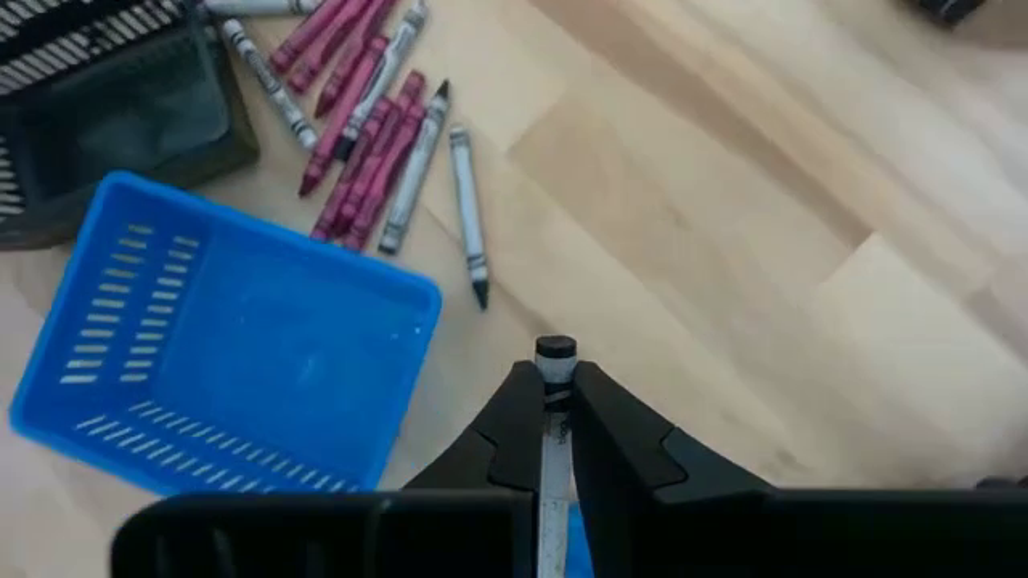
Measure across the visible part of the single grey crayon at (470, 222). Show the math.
Real size ≈ 8.9 cm
Endpoints: (457, 127), (483, 308)
Size in the image = √((483 - 457)² + (308 - 127)²) = 183 px
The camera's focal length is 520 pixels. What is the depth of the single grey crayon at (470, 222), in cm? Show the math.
Depth = focal length × real size / size in the image = 520 × 8.9 / 183 = 25.3 cm
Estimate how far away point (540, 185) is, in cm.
25.4
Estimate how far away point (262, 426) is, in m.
0.253
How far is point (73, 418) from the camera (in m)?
0.218
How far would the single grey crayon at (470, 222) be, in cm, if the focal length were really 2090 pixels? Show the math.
Depth = focal length × real size / size in the image = 2090 × 8.9 / 183 = 101.6 cm
